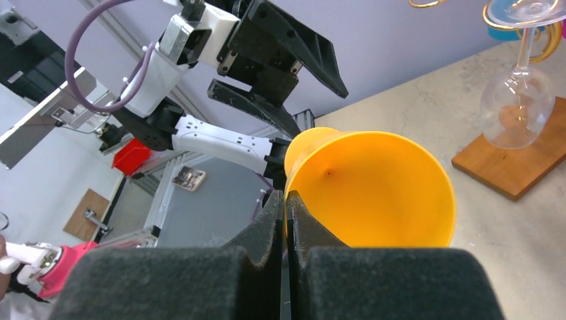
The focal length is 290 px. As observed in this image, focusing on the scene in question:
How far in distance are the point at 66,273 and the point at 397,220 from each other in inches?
41.08

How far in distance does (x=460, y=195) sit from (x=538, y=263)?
5.78 inches

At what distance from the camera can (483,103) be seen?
1.170ft

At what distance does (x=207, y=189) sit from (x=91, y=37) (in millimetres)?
545

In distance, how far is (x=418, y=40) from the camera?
0.716 meters

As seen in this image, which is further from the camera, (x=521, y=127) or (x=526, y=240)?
(x=526, y=240)

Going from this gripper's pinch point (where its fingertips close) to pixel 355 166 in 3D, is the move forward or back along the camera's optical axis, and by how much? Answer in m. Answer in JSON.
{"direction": "forward", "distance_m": 0.027}

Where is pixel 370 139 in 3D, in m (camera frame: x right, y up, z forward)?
(0.043, 0.013, 0.154)

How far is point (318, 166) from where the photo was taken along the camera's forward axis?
181 millimetres

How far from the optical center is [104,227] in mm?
2626

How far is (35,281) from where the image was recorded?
84.5cm

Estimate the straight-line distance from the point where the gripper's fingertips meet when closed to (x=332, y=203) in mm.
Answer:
46

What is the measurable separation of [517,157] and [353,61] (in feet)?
1.436

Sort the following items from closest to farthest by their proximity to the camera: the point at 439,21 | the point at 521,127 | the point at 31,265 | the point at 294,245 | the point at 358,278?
1. the point at 358,278
2. the point at 294,245
3. the point at 521,127
4. the point at 439,21
5. the point at 31,265

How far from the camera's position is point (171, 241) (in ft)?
2.657

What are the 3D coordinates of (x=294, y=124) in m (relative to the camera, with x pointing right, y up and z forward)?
(0.007, 0.048, 0.343)

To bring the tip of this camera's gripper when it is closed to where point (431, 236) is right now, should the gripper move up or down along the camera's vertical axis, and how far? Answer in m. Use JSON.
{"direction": "down", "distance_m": 0.021}

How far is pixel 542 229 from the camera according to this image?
424 millimetres

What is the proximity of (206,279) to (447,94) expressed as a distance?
76.2 cm

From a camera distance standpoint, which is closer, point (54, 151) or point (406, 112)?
point (406, 112)

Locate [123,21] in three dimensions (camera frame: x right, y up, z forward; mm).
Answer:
(-403, 349, 698)

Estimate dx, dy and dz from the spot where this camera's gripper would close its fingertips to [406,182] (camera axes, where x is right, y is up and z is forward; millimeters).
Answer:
(66, 6, 7)

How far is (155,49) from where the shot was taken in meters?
0.416

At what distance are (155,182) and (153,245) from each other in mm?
550

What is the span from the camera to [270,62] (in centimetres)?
31.8

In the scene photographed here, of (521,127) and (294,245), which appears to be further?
(521,127)

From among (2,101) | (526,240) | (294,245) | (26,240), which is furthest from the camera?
(2,101)
